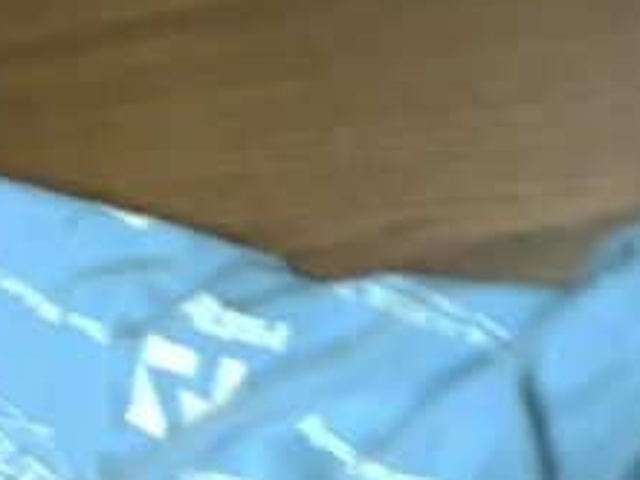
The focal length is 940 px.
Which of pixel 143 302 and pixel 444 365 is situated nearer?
pixel 444 365

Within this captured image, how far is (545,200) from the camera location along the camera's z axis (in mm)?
304

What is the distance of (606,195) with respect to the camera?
11.65 inches

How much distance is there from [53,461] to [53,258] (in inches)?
3.15

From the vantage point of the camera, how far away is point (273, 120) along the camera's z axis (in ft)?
1.16

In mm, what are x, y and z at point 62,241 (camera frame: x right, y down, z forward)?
(-102, 1, 382)

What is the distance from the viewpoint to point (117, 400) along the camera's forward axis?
358 millimetres

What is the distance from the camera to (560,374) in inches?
11.08

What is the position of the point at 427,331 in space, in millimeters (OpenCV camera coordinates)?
(36, 31, 314)

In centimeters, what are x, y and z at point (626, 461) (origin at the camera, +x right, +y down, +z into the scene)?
(9.2, 6.6, 27.3)

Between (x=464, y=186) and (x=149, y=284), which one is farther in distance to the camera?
(x=149, y=284)

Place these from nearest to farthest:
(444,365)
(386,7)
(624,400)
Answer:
(624,400)
(444,365)
(386,7)

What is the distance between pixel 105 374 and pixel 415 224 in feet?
0.44

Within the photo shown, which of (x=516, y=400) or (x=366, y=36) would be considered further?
(x=366, y=36)

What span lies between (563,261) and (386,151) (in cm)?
7.4

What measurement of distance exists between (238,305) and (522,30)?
0.14 metres

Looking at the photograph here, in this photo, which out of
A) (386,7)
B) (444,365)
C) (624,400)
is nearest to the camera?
(624,400)

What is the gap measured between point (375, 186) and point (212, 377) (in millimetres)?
90

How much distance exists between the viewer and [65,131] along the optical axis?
393mm

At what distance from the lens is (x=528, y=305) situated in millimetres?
299

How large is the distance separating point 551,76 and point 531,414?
4.40 inches

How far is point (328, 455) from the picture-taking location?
0.32 meters

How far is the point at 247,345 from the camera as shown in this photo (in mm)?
339
